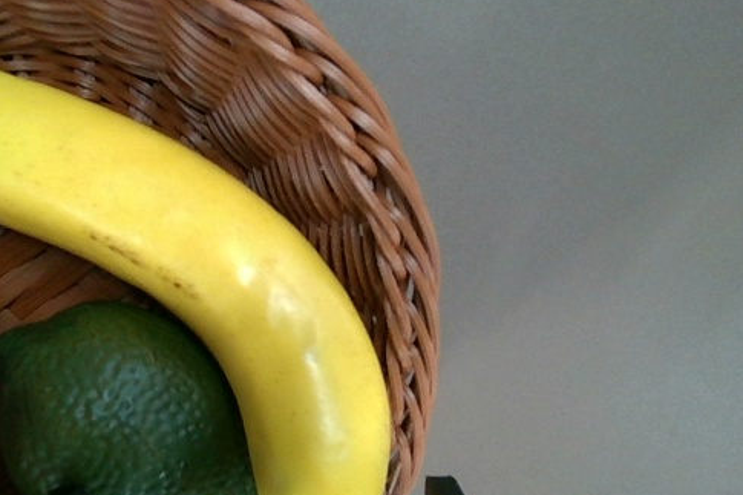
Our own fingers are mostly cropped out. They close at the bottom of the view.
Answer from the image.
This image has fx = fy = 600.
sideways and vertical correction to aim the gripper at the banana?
left: 2.1 in and up: 3.6 in
